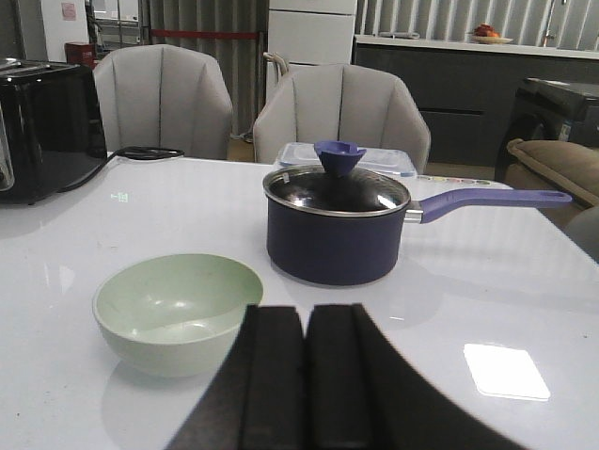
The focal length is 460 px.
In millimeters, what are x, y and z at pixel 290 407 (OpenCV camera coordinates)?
(-2, 31, 80)

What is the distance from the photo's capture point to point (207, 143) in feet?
4.872

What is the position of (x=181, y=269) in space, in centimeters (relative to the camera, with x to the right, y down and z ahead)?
(-11.1, 4.2, 44.0)

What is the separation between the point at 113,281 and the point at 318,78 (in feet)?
3.490

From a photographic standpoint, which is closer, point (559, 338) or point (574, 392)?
point (574, 392)

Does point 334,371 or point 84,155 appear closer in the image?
point 334,371

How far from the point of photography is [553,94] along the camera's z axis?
1866mm

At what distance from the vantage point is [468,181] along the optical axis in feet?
2.993

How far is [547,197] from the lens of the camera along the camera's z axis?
1.707 ft

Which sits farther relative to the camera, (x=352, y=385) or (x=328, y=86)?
(x=328, y=86)

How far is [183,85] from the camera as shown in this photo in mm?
1497

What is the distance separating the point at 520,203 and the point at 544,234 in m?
0.192

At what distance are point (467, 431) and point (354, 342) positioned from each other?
0.032 metres

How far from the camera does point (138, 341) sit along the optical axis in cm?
32.1

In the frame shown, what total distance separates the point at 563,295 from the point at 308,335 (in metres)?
0.517

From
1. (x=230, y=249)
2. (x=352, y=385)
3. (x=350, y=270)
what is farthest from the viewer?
(x=230, y=249)

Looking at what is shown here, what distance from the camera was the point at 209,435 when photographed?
0.234 feet

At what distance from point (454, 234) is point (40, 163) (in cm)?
58.7

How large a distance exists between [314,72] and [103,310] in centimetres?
109.6

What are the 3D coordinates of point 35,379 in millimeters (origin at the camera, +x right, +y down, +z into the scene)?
(-202, 118, 359)

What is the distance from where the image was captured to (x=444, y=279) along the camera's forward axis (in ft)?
1.776

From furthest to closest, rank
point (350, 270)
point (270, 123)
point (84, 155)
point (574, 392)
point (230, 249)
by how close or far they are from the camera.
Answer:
point (270, 123), point (84, 155), point (230, 249), point (350, 270), point (574, 392)

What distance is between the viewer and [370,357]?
0.090 m
